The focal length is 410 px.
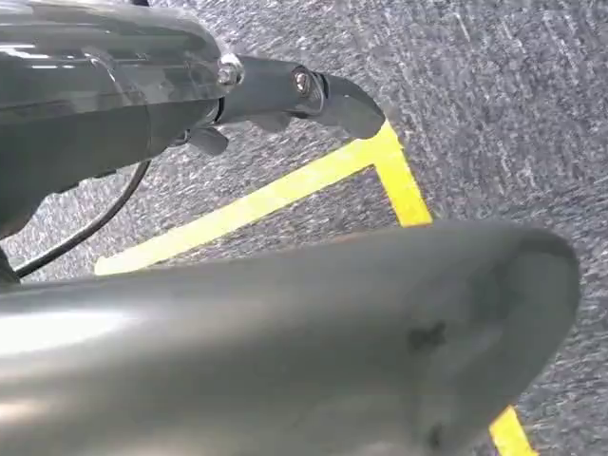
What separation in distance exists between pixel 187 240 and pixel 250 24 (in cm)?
35.8

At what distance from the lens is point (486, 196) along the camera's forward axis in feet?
1.872

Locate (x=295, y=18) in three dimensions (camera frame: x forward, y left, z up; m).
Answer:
(0.599, 0.013, 0.309)

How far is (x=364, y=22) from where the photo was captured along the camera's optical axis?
58.0 centimetres

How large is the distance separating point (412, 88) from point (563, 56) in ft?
0.596

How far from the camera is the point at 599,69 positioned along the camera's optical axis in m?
0.523

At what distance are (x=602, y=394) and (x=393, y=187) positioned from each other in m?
0.395

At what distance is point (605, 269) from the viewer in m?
0.550

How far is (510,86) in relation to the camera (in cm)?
54.8

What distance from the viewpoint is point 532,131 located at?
1.799ft

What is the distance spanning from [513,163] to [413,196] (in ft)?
0.434

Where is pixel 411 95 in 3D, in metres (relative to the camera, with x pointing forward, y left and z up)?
(0.578, -0.148, 0.184)

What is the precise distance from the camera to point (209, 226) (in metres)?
0.669

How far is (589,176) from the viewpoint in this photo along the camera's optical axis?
54.1 centimetres

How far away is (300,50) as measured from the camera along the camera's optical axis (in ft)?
1.981

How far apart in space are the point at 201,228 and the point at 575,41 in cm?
57.6

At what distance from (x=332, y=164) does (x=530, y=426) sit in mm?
472

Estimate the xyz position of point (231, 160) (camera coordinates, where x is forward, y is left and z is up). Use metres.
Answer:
(0.654, 0.119, 0.110)
